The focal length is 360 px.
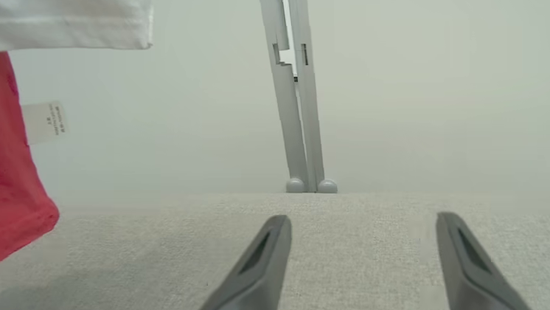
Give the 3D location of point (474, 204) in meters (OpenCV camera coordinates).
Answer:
(0.212, 0.051, 0.354)

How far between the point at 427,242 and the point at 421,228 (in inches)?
0.97

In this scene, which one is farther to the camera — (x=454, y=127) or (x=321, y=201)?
(x=454, y=127)

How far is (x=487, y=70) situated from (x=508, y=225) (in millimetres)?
388

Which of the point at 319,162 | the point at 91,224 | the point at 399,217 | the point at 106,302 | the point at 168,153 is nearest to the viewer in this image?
the point at 106,302

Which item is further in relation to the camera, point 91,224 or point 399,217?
point 91,224

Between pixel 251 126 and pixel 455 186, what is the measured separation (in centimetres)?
43.2

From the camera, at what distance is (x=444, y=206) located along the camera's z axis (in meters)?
0.360

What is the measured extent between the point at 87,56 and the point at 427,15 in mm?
644

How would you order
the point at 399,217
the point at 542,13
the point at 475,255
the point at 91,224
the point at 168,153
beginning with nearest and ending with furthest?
the point at 475,255 < the point at 399,217 < the point at 91,224 < the point at 542,13 < the point at 168,153

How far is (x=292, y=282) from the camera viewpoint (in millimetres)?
281

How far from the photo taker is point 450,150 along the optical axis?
2.163 ft

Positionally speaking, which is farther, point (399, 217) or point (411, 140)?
point (411, 140)

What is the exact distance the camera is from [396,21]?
610 millimetres

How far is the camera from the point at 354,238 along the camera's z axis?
0.324 meters

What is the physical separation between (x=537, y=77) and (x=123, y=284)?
2.217 ft

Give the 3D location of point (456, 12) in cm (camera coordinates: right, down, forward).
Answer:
(29.7, -23.6, 57.8)

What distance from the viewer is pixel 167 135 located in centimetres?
82.7

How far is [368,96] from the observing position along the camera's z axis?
66.7 cm

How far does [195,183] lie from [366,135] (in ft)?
1.300

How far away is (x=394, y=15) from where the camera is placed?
1.994ft

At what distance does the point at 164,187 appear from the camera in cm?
87.6

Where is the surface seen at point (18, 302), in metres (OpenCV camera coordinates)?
(-0.205, 0.120, 0.321)
